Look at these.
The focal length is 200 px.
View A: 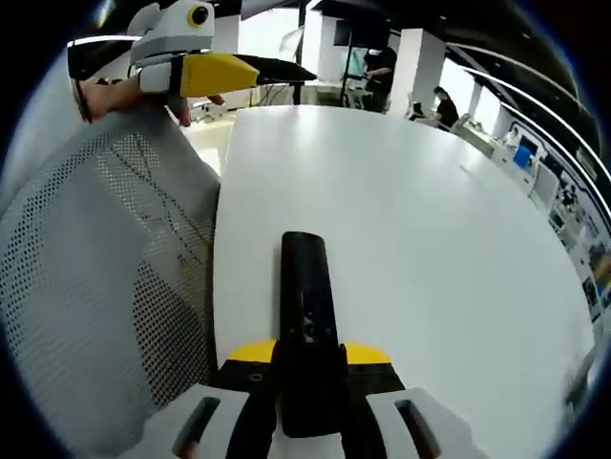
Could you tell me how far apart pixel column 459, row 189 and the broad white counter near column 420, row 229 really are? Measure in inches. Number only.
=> 8.2
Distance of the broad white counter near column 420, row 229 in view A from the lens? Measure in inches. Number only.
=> 8.3
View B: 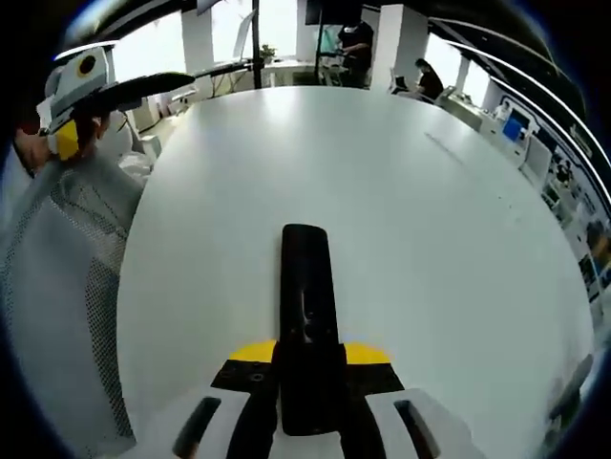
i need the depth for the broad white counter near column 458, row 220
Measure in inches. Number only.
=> 8.0
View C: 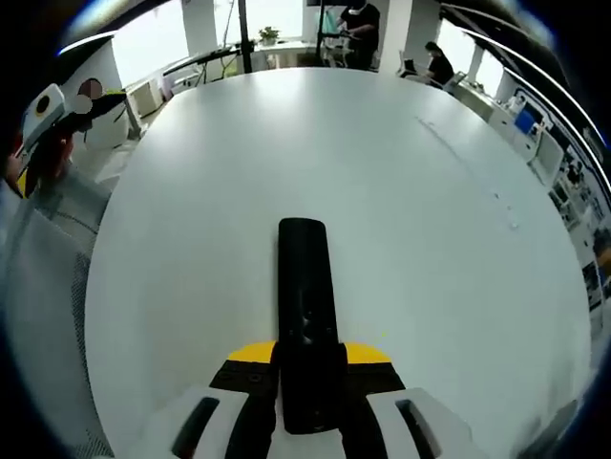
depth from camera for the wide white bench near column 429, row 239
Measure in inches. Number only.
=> 6.5
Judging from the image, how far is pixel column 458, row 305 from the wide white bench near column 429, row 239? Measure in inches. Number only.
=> 2.7
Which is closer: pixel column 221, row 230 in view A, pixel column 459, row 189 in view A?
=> pixel column 221, row 230 in view A
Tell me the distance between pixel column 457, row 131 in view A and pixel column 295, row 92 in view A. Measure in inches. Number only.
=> 87.9
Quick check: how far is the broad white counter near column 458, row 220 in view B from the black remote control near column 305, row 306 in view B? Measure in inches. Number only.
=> 8.8
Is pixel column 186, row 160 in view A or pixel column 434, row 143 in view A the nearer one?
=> pixel column 186, row 160 in view A
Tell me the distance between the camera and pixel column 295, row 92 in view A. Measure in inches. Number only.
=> 28.6
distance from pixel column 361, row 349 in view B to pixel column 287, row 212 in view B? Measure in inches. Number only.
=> 5.5
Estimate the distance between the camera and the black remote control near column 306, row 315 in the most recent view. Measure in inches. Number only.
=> 4.5
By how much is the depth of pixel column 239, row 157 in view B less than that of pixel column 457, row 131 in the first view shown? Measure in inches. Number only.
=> 55.8
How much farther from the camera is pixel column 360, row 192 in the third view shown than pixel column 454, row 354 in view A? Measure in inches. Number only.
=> 2.9
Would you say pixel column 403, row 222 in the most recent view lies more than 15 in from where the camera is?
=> no
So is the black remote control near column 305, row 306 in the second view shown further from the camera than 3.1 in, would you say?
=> yes
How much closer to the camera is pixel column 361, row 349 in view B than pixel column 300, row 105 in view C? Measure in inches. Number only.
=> 8.1
